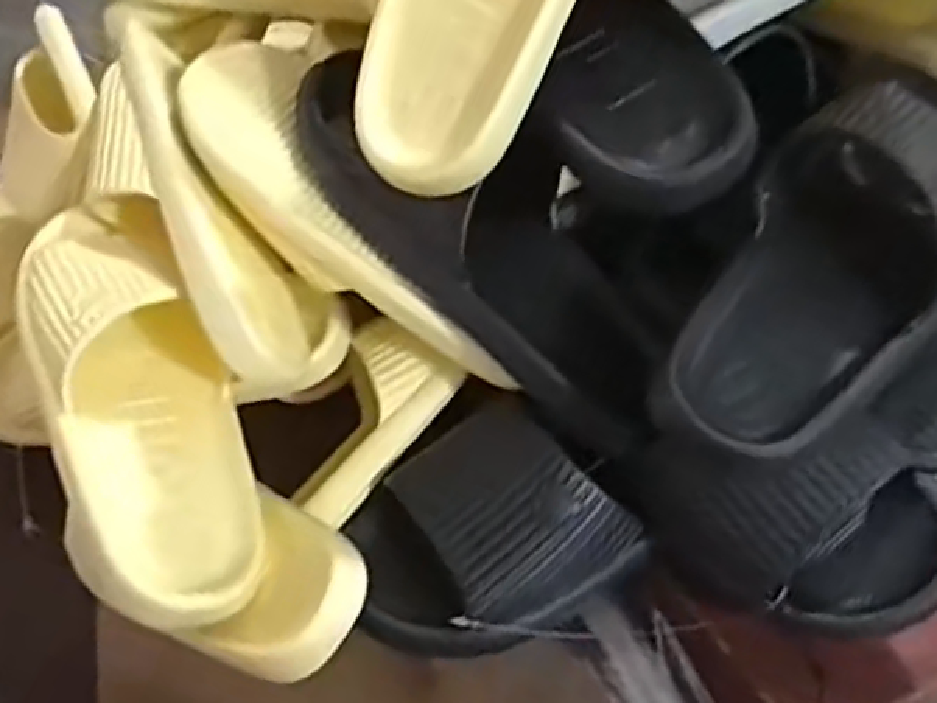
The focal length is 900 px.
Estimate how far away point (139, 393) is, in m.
0.446
